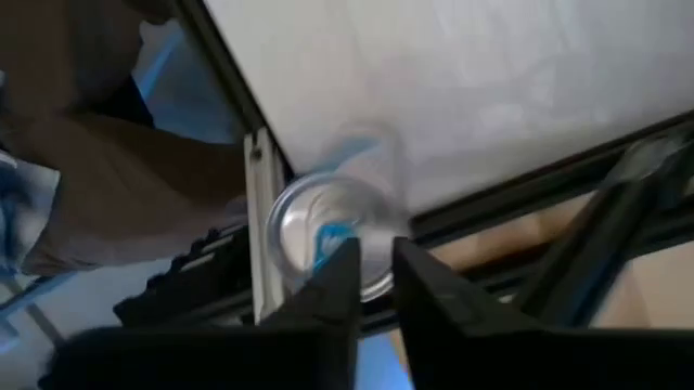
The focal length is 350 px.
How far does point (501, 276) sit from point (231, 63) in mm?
235

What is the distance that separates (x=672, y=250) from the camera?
8.98 inches

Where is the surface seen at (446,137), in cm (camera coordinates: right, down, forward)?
(6.6, -3.9, 23.3)

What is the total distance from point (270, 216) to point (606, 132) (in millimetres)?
214

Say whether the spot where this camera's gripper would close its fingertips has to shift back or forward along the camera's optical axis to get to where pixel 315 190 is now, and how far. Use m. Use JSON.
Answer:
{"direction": "forward", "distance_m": 0.111}

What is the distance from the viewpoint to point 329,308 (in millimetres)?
63

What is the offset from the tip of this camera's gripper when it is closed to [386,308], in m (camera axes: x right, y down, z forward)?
(0.020, 0.066, 0.155)

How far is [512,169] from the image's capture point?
0.233 metres

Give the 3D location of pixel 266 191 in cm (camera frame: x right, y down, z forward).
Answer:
(-5.2, -0.3, 22.9)

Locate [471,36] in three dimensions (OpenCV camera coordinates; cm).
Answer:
(7.5, -9.6, 21.1)

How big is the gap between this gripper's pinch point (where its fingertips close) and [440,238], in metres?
0.144

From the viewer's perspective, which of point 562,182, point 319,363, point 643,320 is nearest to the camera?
point 319,363

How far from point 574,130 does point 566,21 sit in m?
0.064

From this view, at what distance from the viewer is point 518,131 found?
0.739ft

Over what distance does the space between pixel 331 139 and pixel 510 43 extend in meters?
0.125

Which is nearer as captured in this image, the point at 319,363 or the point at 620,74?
the point at 319,363

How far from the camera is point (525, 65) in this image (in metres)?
0.212

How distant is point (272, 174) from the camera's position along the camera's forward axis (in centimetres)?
23.8

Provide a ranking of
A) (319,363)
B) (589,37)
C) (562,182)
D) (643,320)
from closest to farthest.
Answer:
(319,363) < (589,37) < (562,182) < (643,320)

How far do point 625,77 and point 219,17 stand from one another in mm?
253

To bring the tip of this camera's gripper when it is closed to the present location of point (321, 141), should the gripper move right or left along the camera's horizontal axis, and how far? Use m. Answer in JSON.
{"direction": "left", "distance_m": 0.028}

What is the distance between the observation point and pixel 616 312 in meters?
0.250

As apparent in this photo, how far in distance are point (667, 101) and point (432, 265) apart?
0.730 feet

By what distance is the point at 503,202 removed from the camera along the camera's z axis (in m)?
0.231

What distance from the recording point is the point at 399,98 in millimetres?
230

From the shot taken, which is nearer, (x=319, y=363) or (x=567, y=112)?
(x=319, y=363)
